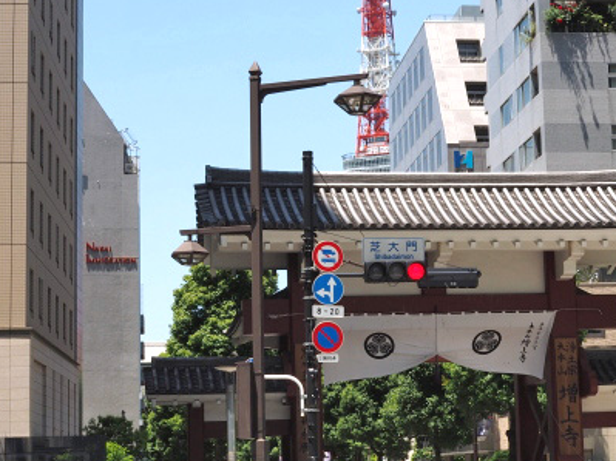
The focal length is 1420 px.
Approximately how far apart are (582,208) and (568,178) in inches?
60.2

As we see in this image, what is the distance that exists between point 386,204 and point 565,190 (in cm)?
464

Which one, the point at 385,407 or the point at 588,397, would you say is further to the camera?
the point at 385,407

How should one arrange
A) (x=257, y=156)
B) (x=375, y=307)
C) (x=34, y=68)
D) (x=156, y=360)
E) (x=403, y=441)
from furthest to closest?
1. (x=403, y=441)
2. (x=34, y=68)
3. (x=156, y=360)
4. (x=375, y=307)
5. (x=257, y=156)

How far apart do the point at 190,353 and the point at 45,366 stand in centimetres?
1138

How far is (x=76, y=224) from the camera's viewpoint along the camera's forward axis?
3012 inches

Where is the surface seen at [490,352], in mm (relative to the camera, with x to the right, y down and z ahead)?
(4352, 2916, 33774)

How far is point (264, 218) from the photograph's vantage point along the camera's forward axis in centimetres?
3208

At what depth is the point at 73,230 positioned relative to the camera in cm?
7387

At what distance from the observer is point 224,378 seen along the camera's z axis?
39.3 m

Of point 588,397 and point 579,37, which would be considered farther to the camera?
point 579,37

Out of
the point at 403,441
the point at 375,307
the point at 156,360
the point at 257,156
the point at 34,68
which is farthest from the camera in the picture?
the point at 403,441

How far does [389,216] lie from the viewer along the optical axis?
33039 millimetres

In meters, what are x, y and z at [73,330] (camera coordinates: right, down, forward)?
(-11.83, 5.06, 72.35)

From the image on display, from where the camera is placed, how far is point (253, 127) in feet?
78.4

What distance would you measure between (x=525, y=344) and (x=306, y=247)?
10427mm

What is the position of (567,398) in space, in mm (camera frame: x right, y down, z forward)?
(6110, 3968, 33233)

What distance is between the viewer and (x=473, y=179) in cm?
3480

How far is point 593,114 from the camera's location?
74.8m

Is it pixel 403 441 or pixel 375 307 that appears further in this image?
pixel 403 441

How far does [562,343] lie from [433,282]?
7.24 m

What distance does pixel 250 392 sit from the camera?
2088 cm

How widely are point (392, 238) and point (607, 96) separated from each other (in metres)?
45.7
